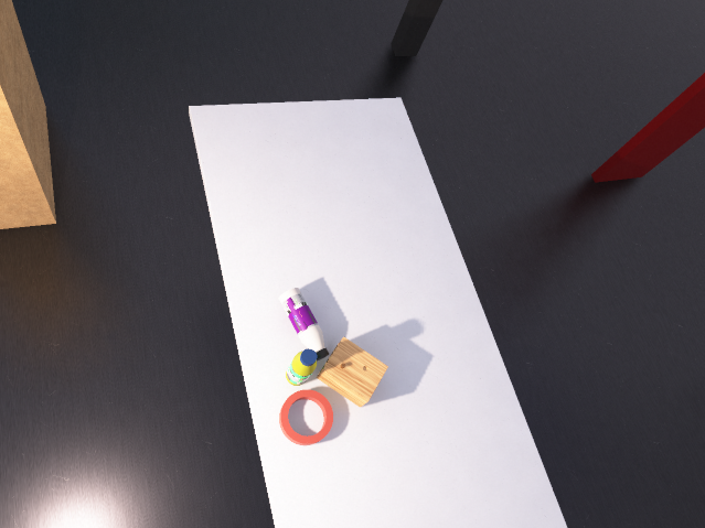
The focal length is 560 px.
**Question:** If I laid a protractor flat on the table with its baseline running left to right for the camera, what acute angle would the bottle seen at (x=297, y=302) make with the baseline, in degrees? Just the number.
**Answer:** 60

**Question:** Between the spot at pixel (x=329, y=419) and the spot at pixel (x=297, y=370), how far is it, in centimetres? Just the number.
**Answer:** 12.8

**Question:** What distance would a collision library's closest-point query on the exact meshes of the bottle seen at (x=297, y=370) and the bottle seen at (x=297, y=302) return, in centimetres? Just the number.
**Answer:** 2.2

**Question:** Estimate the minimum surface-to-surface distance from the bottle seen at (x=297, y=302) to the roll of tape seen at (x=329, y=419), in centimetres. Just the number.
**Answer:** 6.2

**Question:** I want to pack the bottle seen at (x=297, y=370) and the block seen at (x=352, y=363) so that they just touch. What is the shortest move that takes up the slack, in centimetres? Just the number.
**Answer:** 1.8

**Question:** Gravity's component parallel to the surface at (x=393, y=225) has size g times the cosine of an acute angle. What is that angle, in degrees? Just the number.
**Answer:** 90

